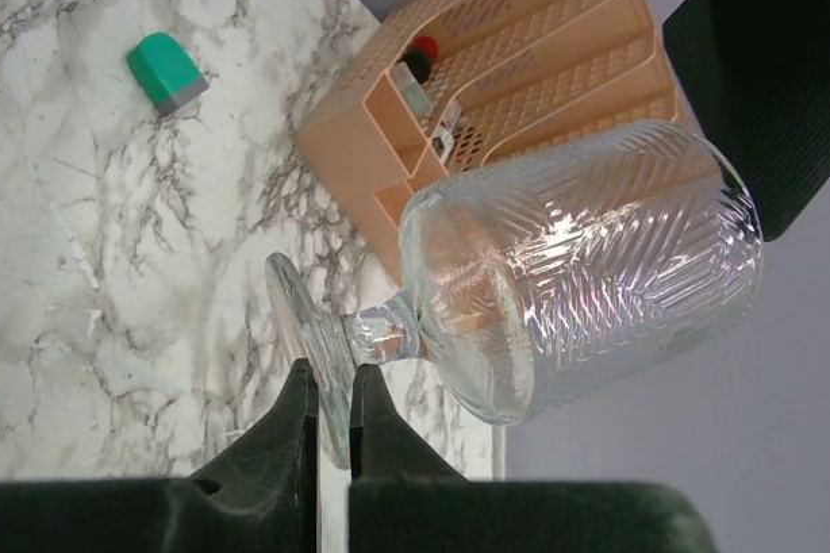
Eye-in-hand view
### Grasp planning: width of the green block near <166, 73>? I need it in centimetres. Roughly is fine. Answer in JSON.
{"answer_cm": 4}

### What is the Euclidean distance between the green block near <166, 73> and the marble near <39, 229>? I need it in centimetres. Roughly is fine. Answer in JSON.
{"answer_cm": 15}

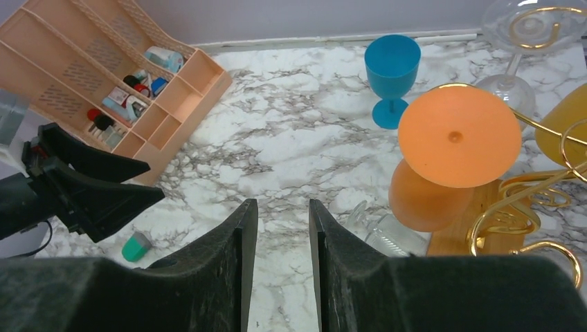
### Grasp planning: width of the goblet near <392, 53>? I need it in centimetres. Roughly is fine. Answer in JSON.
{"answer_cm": 7}

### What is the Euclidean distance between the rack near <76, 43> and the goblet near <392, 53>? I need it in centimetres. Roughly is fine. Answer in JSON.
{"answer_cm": 72}

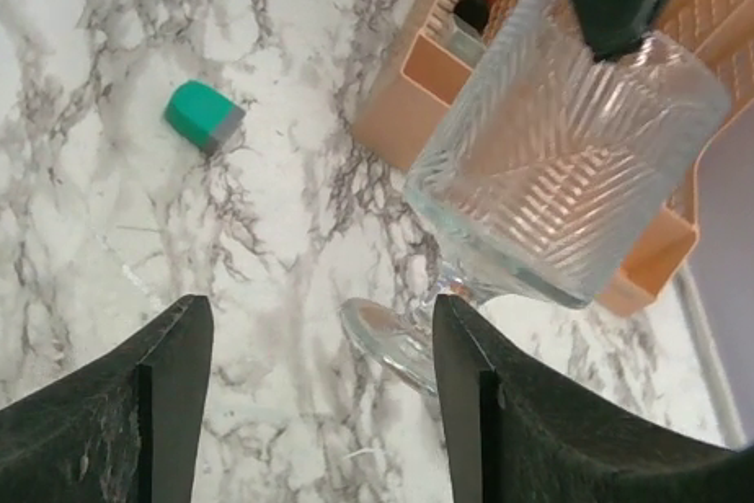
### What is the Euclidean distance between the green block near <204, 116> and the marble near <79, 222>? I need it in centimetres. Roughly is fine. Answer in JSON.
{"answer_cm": 12}

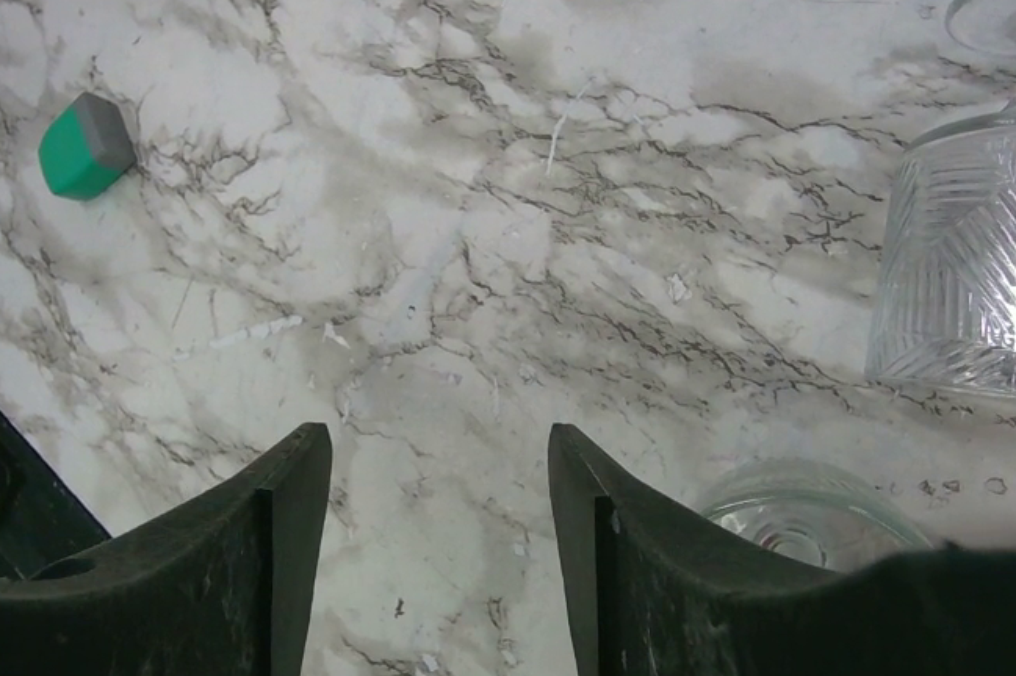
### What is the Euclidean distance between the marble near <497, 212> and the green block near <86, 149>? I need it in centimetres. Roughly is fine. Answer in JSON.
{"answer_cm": 24}

